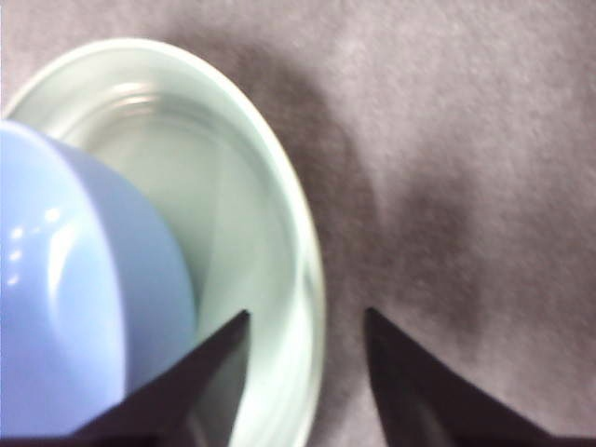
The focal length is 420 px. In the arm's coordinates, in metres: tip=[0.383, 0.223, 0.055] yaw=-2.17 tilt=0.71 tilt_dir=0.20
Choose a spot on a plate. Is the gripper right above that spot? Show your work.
Plate: at (137, 102)
Where the gripper would land: (318, 320)
Offset right in the image ~ -0.085 m
Offset up in the image ~ 0.084 m
Image right, in the arm's axes = (cos(yaw), sin(yaw)) = (cos(-2.17), sin(-2.17)) = (-0.564, -0.826)
Image up, in the arm's axes = (-sin(yaw), cos(yaw)) = (0.826, -0.564)
Move = offset right * image right + offset up * image up = -0.085 * (-0.564, -0.826) + 0.084 * (0.826, -0.564) = (0.117, 0.023) m
Target = tip + move = (0.383, 0.223) + (0.117, 0.023) = (0.500, 0.246) m
Distance to move = sqrt(0.117**2 + 0.023**2) = 0.119 m
Lined up (within 0.02 m)? 0.119 >= 0.02, so no
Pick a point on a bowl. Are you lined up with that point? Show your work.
Bowl: at (98, 304)
Where the gripper would land: (318, 320)
Offset right in the image ~ -0.110 m
Offset up in the image ~ -0.002 m
Image right, in the arm's axes = (cos(yaw), sin(yaw)) = (cos(-2.17), sin(-2.17)) = (-0.564, -0.826)
Image up, in the arm's axes = (-sin(yaw), cos(yaw)) = (0.826, -0.564)
Move = offset right * image right + offset up * image up = -0.110 * (-0.564, -0.826) + (-0.002) * (0.826, -0.564) = (0.060, 0.092) m
Target = tip + move = (0.383, 0.223) + (0.060, 0.092) = (0.443, 0.315) m
Distance to move = sqrt(0.060**2 + 0.092**2) = 0.110 m
Lined up (within 0.02 m)? 0.110 >= 0.02, so no
